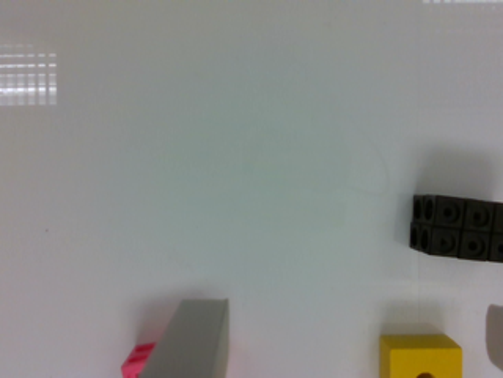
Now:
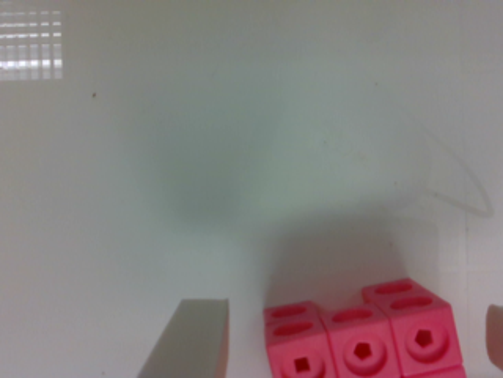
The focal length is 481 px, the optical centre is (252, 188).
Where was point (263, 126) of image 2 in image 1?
[136, 250]
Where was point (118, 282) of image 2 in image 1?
[58, 331]
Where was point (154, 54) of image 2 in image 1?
[79, 211]
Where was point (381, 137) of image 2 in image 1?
[198, 256]
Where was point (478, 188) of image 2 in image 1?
[248, 284]
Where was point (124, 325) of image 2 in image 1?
[61, 353]
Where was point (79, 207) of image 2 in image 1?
[38, 291]
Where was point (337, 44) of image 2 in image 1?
[175, 208]
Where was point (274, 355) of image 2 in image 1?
[123, 372]
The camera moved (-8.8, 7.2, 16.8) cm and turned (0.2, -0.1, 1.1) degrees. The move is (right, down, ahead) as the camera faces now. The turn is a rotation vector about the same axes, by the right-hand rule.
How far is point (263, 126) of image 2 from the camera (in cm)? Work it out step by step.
In image 1: (136, 250)
Lens distortion: small
With the camera's turn undone = (136, 250) rotated by (-0.2, 0.1, -1.1) degrees = (138, 254)
Shift in y = 254 - 126 = 128 px
Pixels from centre = 254 - 188 = 66 px
Depth = (focal length * move down - pixels from centre * move ahead) / shift = (481 * 7.2 - 66 * 16.8) / 128 = (3463.2 - 1108.8) / 128 = 2354.4 / 128 = 18.4 cm
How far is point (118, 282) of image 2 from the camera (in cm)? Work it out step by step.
In image 1: (58, 331)
Lens distortion: small
With the camera's turn undone = (58, 331) rotated by (-0.2, 0.1, -1.1) degrees = (62, 336)
Shift in x = 62 - 118 = -56 px
Pixels from centre = 62 - 252 = -190 px
Depth = (focal length * move right - pixels from centre * move ahead) / shift = (481 * (-8.8) - (-190) * 16.8) / (-56) = (-4232.8 - (-3192)) / (-56) = -1040.8 / (-56) = 18.6 cm
